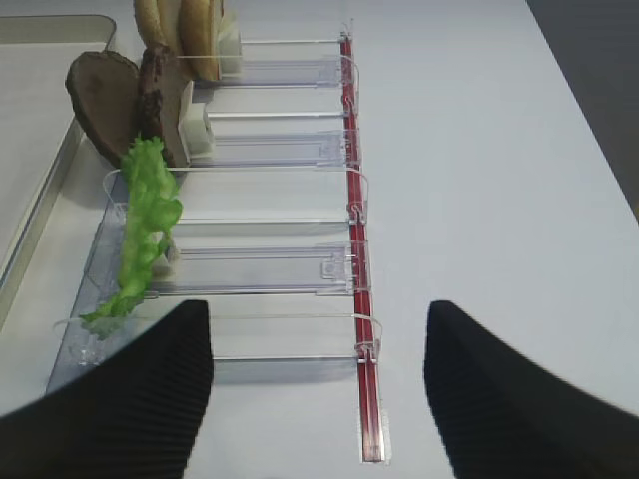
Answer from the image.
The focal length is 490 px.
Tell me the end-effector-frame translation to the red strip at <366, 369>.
2.8 cm to the right; 11.9 cm down; 13.3 cm forward.
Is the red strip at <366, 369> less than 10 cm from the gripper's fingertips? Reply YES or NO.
NO.
